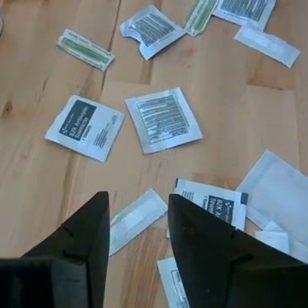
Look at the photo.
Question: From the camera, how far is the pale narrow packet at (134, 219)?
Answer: 21.4 cm

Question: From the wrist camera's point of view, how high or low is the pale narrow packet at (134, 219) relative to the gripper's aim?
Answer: 6.3 cm down

